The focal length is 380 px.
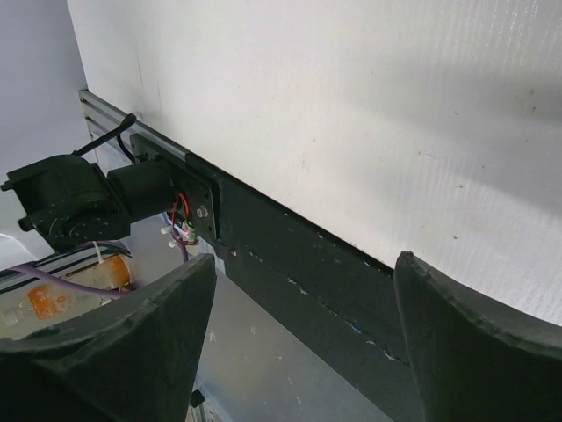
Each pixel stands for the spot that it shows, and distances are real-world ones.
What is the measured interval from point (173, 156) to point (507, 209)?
0.363 m

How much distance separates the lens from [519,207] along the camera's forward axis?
0.538 feet

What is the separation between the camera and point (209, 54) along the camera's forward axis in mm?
316

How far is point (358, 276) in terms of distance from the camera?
268 mm

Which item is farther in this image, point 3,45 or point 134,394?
point 3,45

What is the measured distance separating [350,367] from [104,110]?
0.509 m

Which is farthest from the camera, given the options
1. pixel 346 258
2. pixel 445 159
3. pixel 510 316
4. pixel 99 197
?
pixel 99 197

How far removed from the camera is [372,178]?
8.89 inches

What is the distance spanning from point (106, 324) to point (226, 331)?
1.459 feet

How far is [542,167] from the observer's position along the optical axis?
152 mm

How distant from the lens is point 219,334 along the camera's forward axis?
0.531 m

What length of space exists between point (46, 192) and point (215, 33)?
23.0 cm

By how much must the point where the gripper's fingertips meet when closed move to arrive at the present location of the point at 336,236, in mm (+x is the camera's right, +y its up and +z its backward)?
(31, 0, -127)

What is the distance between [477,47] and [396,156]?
0.068 metres

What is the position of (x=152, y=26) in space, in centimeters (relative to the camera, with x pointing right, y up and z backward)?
(-12.4, 17.8, -37.7)

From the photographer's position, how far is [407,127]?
7.70 inches

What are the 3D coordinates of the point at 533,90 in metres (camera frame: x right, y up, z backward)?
(0.102, 0.049, -0.145)

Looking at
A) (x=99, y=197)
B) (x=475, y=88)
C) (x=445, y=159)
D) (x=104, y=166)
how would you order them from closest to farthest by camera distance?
(x=475, y=88)
(x=445, y=159)
(x=99, y=197)
(x=104, y=166)

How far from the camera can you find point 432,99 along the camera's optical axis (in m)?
0.180

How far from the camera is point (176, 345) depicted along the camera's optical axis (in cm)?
10.7

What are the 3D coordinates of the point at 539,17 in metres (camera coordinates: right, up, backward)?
(0.098, 0.074, -0.136)

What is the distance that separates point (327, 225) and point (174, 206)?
238mm

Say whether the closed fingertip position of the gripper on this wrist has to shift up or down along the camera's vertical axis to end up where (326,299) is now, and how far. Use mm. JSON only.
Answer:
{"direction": "down", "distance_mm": 53}

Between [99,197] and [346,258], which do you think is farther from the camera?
[99,197]

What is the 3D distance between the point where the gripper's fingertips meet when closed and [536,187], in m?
0.106

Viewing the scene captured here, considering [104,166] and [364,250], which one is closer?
[364,250]

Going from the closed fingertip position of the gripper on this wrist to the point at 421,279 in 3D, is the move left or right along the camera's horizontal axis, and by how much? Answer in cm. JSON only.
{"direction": "right", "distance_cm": 3.4}
